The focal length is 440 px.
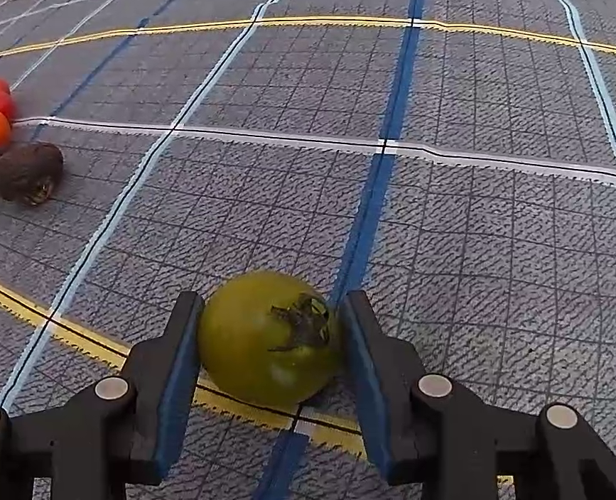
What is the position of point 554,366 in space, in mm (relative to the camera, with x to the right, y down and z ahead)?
(73, 36, 111)

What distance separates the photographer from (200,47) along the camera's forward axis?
0.254 m

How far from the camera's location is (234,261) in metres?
0.153

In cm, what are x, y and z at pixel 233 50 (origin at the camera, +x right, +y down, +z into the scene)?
(-4.4, -12.0, 24.2)

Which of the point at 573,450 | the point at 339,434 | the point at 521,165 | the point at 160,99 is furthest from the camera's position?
the point at 160,99

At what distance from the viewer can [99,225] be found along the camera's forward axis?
0.573 ft

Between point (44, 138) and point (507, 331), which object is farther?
point (44, 138)

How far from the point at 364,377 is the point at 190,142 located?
147 millimetres

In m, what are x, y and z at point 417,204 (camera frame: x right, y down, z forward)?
(0.040, -0.016, 0.154)

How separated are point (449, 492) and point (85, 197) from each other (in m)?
0.192

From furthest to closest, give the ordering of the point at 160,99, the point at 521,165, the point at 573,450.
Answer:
the point at 160,99 > the point at 521,165 > the point at 573,450

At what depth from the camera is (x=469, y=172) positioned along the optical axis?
0.518 ft

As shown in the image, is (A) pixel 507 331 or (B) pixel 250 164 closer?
(A) pixel 507 331

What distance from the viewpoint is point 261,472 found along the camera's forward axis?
4.31 inches

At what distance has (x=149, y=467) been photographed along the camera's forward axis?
6.5 cm

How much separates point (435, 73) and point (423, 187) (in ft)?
0.251

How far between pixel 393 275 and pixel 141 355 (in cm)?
8.2

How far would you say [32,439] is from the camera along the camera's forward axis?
0.211ft

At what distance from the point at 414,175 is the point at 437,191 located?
0.038ft

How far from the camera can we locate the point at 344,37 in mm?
230

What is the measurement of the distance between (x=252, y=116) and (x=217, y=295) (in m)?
0.118

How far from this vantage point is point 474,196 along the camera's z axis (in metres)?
0.151

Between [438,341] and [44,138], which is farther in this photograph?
[44,138]
